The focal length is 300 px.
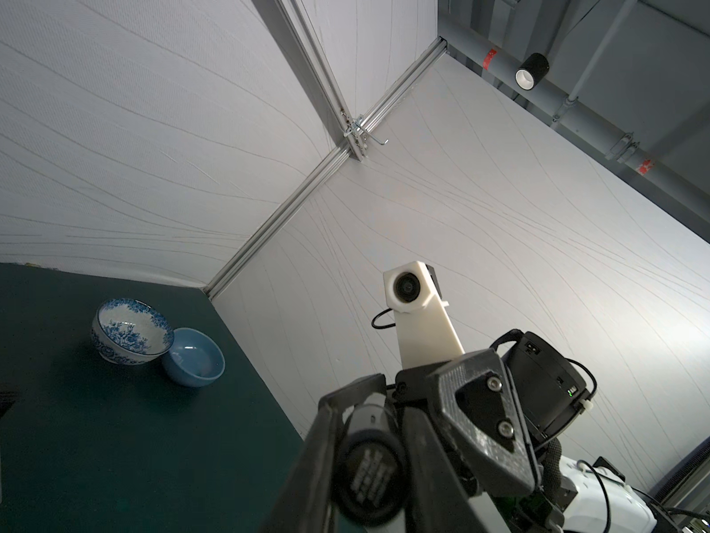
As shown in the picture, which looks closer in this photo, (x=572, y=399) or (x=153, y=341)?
(x=572, y=399)

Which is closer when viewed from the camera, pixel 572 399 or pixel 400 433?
pixel 400 433

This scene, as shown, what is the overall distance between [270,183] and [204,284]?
32.2 centimetres

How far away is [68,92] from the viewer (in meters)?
0.396

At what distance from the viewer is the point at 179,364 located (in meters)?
0.514

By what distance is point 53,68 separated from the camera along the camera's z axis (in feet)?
1.227

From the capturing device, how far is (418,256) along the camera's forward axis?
76.3 cm

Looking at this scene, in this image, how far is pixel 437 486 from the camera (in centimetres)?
6.3

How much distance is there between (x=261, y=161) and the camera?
702 mm

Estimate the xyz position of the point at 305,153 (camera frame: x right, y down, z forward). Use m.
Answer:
(-0.128, -0.280, 0.787)

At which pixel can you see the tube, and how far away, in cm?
[368, 466], 7.4 cm

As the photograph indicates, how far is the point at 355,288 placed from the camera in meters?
0.786

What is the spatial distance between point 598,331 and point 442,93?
691mm

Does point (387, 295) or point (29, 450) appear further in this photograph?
point (29, 450)

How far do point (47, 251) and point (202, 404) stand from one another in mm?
341

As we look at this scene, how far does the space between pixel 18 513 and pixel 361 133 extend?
83.4cm

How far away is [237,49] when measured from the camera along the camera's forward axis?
0.505m

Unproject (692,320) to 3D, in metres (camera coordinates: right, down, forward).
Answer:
(0.735, 0.110, 0.608)
